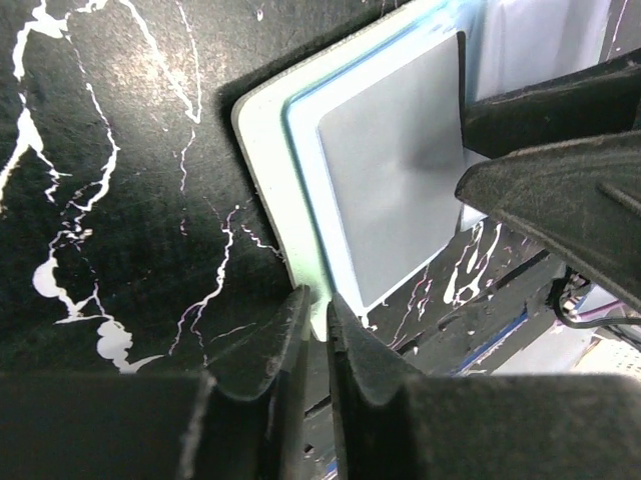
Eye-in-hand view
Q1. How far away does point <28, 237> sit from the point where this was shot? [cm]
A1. About 8.6 cm.

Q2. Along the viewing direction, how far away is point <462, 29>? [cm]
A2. About 12.5 cm.

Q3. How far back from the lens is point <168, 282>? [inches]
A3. About 4.5 in.

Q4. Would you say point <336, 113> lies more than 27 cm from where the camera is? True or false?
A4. False.

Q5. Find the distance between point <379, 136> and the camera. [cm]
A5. About 12.4 cm.

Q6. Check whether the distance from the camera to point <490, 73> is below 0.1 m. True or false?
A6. False.

